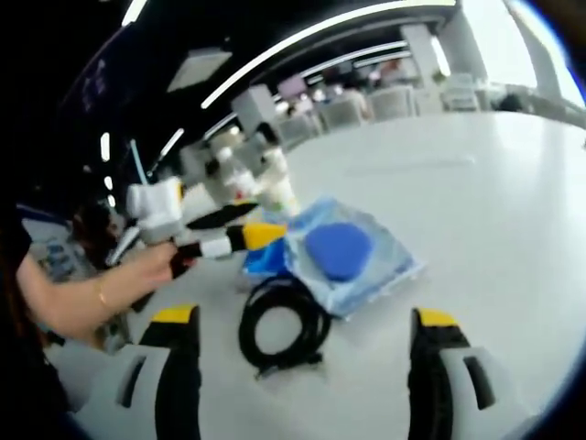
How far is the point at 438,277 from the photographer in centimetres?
15.7

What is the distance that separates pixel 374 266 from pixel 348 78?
10.945ft

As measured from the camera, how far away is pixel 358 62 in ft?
12.08

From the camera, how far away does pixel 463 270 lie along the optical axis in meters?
0.14

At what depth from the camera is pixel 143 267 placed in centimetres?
17.5

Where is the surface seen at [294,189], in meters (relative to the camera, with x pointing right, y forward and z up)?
(-0.019, 0.504, 0.089)

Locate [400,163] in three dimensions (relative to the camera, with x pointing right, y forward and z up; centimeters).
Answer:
(22.2, 38.3, 13.5)

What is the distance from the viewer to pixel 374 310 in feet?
0.55

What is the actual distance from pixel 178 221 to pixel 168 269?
72 mm

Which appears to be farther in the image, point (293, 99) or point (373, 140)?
point (293, 99)

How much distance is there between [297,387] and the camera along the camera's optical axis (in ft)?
0.42

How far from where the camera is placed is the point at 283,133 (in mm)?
2734

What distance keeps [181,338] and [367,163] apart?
489 mm

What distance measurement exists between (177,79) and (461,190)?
3666mm

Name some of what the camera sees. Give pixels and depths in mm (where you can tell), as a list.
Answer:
- packet [353,253]: 217 mm
- black coiled cable [283,326]
- blue bag [266,256]: 262 mm

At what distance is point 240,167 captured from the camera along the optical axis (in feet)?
1.23

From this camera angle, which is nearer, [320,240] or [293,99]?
[320,240]

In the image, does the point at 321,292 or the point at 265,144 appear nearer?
the point at 321,292
